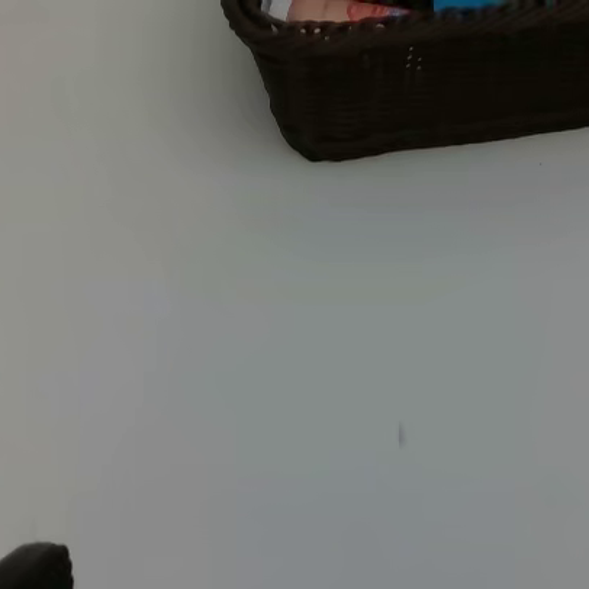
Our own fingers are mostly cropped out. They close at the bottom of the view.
Need the left-right offset of the dark basket at (x=475, y=87) wrt the fingertips. Report lengths in millimetres. No need to be exact.
Answer: right 56
Estimate how much forward motion is left before the fingertips come level with the dark basket at (x=475, y=87). Report lengths in millimetres. No need to be exact.
Answer: 280
